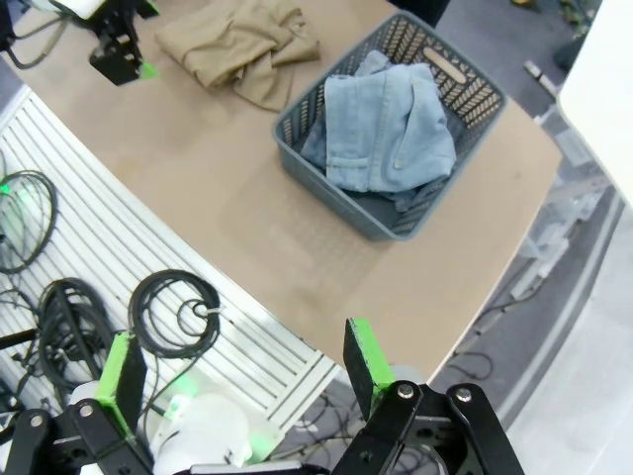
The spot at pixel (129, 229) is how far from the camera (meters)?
about 0.665 meters
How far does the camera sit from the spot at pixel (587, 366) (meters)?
about 1.144 meters
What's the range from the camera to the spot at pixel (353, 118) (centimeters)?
about 47.0 centimeters
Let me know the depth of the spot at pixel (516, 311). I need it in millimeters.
about 1530 millimeters
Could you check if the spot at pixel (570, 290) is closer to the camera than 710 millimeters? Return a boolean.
false
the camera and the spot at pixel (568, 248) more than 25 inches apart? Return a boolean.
true
